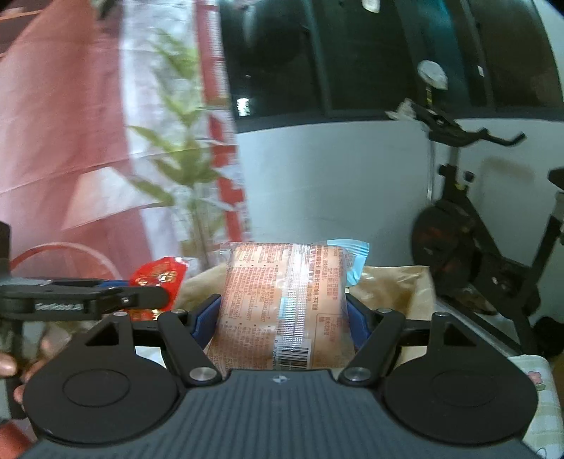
Q: From the camera, how far is the orange bread packet seen at (282, 300) (m)? Tell me briefly.
A: Roughly 0.114m from the viewpoint.
Q: Which has the larger distance to the camera, the surface at (205, 23) or the surface at (287, 92)? Tell me briefly.
A: the surface at (287, 92)
Q: If I drew a straight line from the orange bread packet seen at (282, 300) to the surface at (212, 201), how long would it be (m)? Answer in a sentence.
A: My estimate is 0.733m.
Q: Camera-to-surface at (248, 115) range (m)? Answer in a sentence.
A: Its depth is about 1.264m.
Q: what's the real distance the surface at (248, 115) to the surface at (59, 306)
Measure in m. Tell me briefly.
A: About 1.324m, straight-line.
Q: How far away from the viewer does the surface at (157, 297) sit (m)? Tell me briefly.
A: Approximately 0.164m.
